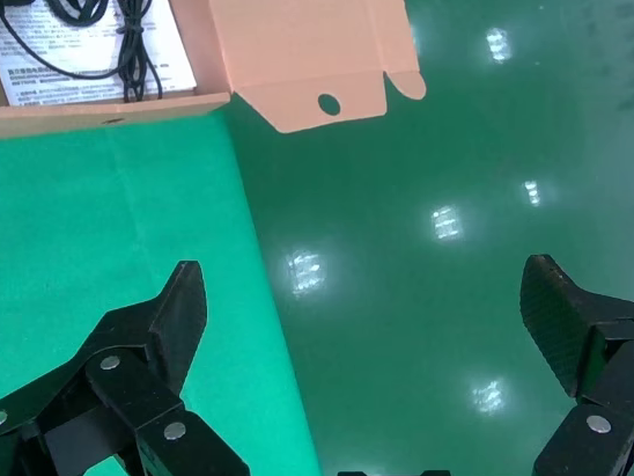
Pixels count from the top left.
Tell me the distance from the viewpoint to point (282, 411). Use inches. 18.8 inches
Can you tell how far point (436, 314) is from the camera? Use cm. 63.6 centimeters
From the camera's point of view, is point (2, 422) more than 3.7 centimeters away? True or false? True
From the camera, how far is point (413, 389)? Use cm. 59.5 centimeters
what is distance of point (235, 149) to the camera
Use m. 0.476 meters
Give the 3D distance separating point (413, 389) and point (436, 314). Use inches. 3.9 inches
